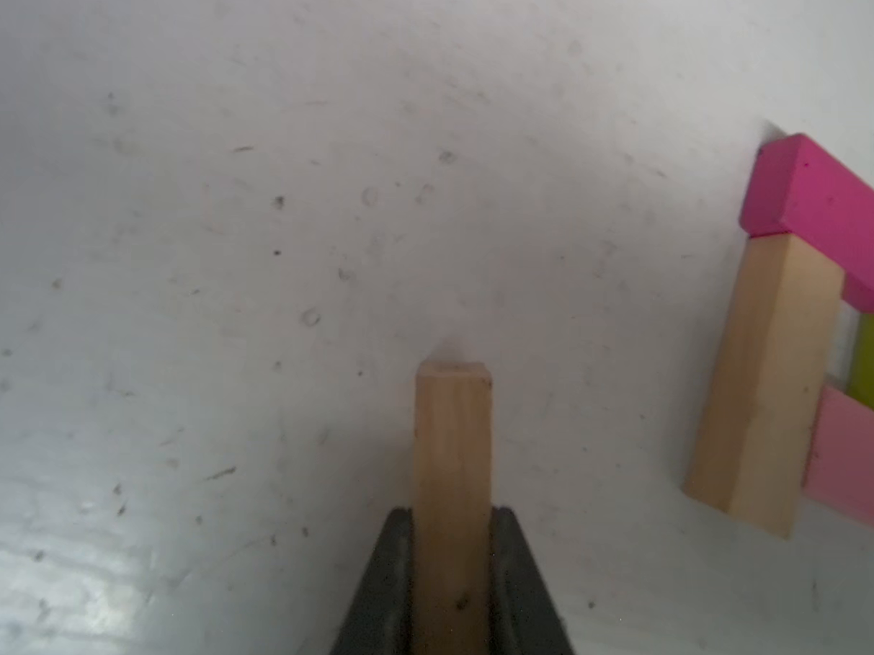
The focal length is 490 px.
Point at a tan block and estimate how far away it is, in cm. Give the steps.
Position in the image: (452, 429)
Edge pixels: (412, 527), (490, 527)
Apparent size = 490 - 412 = 78 px
Physical size ~ 1.4 cm
Depth = focal length * physical size / apparent size = 490 * 1.4 / 78 = 8.8 cm
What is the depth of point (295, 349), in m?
0.106
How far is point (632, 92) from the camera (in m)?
0.143
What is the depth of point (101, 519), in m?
0.092
